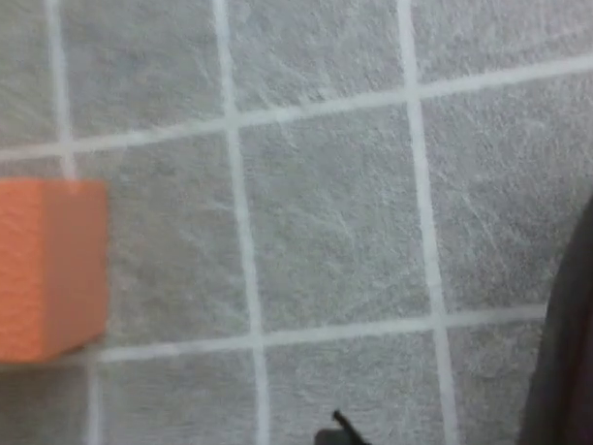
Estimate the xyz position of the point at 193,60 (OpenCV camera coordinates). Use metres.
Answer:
(-0.023, -0.036, 0.197)

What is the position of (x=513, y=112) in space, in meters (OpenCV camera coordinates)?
(0.043, -0.022, 0.180)

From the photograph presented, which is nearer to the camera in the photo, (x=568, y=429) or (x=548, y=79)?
(x=568, y=429)

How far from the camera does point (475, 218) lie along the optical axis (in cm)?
18.0

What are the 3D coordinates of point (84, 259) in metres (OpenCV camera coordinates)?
(-0.046, 0.008, 0.189)

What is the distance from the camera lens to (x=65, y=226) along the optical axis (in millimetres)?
181

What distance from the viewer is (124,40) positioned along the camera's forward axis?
20.1cm

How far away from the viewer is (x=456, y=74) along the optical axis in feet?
0.600

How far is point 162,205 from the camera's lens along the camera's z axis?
0.642 feet

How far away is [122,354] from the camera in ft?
0.640

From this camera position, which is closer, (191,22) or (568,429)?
(568,429)

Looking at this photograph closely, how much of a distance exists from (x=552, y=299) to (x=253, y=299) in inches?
2.50

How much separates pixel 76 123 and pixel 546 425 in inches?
4.80

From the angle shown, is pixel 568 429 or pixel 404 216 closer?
pixel 568 429

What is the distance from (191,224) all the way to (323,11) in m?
0.054

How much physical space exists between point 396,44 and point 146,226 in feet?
0.220

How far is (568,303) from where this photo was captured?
151mm

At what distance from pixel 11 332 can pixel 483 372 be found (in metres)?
0.094

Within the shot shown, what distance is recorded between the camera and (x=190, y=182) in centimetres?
19.5

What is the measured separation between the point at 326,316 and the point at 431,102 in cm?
5.0

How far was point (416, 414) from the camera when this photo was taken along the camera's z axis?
180 mm
